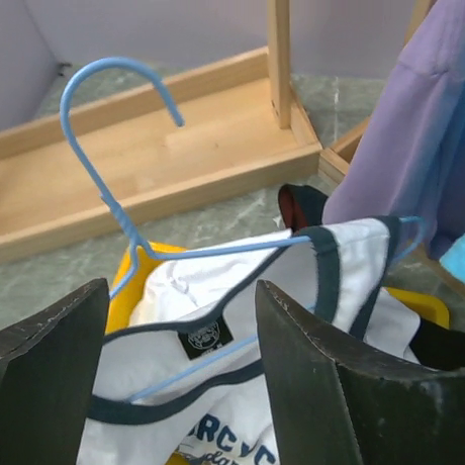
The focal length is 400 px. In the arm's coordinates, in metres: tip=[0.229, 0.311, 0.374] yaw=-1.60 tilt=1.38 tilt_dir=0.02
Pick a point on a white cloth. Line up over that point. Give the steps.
White cloth: pixel (162, 401)
Going straight down, the gripper lands at: (267, 402)
Offset right in the image ≈ -0.061 m
Offset up in the image ≈ -0.020 m
Image right, in the arm's axes = (cos(yaw), sin(yaw)) = (cos(-1.60), sin(-1.60)) = (-0.029, -1.000)
Image up, in the arm's axes = (-sin(yaw), cos(yaw)) = (1.000, -0.029)
Move = offset right · image right + offset up · image up = -0.061 · (-0.029, -1.000) + (-0.020) · (1.000, -0.029) = (-0.018, 0.062) m
New position = tip + move = (0.229, 0.311) + (-0.018, 0.062) = (0.211, 0.373) m
Distance to move = √((-0.018)² + 0.062²) = 0.065 m
Lined up before moving (within 0.02 m)? 0.065 ≥ 0.02, so no
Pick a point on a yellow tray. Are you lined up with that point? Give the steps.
Yellow tray: pixel (430, 307)
Going straight down, the gripper lands at: (267, 402)
Offset right in the image ≈ 0.178 m
Offset up in the image ≈ 0.081 m
Image right, in the arm's axes = (cos(yaw), sin(yaw)) = (cos(-1.60), sin(-1.60)) = (-0.029, -1.000)
Image up, in the arm's axes = (-sin(yaw), cos(yaw)) = (1.000, -0.029)
Move = offset right · image right + offset up · image up = 0.178 · (-0.029, -1.000) + 0.081 · (1.000, -0.029) = (0.076, -0.180) m
New position = tip + move = (0.229, 0.311) + (0.076, -0.180) = (0.305, 0.131) m
Distance to move = √(0.076² + (-0.180)²) = 0.195 m
Lined up (within 0.02 m)? 0.195 ≥ 0.02, so no
